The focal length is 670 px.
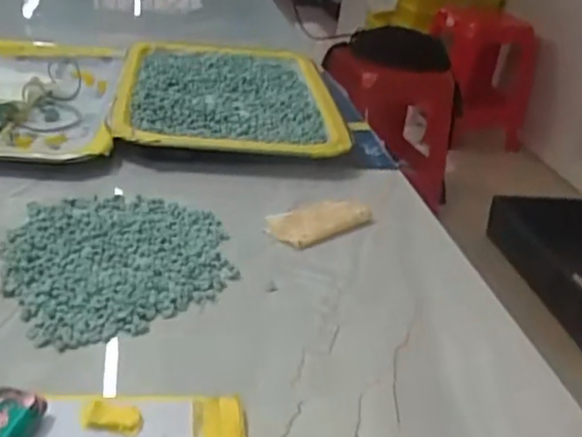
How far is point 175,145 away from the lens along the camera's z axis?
491 millimetres

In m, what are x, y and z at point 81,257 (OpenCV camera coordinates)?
(-0.119, 0.022, 0.373)

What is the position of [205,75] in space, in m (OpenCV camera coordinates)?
(-0.087, -0.144, 0.665)

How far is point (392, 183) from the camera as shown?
20.55 inches

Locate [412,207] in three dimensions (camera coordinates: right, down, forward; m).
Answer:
(0.086, -0.008, 0.486)

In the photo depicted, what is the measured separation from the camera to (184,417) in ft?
0.916

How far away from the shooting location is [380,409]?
1.015ft

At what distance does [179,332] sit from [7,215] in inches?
5.98

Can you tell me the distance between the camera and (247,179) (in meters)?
0.500

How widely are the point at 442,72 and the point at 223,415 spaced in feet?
6.557

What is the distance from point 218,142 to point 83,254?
15.5 centimetres

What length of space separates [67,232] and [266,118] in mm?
230

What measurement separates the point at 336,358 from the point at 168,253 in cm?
11.8

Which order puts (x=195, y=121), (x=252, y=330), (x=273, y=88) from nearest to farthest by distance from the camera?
(x=252, y=330) < (x=195, y=121) < (x=273, y=88)

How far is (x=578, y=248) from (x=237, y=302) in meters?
1.981

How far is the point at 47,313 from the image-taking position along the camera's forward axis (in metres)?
0.327

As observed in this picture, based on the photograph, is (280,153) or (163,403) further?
(280,153)

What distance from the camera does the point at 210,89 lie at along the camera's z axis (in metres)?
0.643

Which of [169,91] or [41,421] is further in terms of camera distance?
[169,91]

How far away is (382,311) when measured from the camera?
37.6 cm

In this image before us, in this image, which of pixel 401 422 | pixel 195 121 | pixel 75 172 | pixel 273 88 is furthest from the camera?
pixel 273 88

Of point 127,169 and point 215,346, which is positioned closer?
point 215,346

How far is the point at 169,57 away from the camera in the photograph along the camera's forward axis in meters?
0.684
